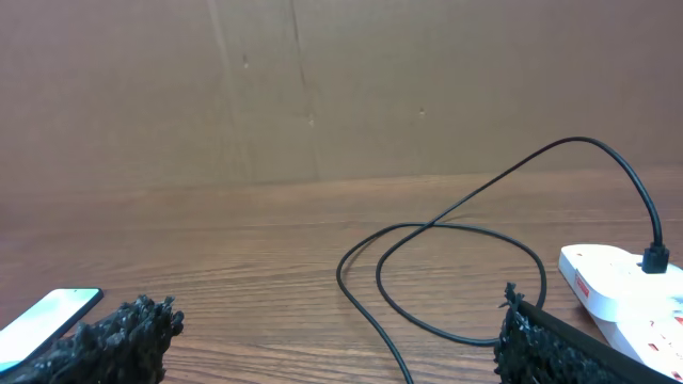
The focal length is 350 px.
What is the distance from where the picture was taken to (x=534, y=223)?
445 mm

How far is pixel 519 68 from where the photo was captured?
0.526 m

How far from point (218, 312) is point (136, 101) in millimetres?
497

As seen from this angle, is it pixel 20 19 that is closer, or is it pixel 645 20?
pixel 645 20

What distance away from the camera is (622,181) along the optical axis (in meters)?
0.508

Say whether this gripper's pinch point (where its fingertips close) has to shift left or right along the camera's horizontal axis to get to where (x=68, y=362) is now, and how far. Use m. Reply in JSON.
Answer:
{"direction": "left", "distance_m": 0.047}

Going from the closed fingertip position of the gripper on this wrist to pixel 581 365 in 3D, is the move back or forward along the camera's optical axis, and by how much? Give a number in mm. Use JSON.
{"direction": "back", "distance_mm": 29}

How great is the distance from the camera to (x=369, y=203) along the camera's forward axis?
55.2cm

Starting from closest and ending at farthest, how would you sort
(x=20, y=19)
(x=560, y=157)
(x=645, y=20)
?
1. (x=645, y=20)
2. (x=560, y=157)
3. (x=20, y=19)

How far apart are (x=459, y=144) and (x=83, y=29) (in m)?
0.706

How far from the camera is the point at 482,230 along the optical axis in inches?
17.37

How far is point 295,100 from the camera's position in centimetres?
61.0

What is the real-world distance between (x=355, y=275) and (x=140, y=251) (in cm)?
33.4

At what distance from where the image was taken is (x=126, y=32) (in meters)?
0.614

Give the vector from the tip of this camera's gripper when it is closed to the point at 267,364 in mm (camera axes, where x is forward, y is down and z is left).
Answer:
(209, 119, 62)

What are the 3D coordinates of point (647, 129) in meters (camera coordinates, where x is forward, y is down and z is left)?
(0.527, -0.094, -0.475)

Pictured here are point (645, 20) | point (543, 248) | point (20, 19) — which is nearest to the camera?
point (543, 248)

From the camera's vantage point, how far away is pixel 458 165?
60.5 cm

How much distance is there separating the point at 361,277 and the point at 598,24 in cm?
48.6

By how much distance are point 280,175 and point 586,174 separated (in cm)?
52.4

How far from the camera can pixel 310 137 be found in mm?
632

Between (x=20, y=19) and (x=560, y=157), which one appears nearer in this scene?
(x=560, y=157)

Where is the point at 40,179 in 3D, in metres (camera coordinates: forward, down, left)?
(0.793, -0.025, 0.691)

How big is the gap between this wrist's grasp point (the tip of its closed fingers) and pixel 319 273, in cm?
32.1

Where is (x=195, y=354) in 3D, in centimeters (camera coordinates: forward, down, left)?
(32.4, 15.5, 13.4)

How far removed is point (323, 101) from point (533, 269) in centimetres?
40.7
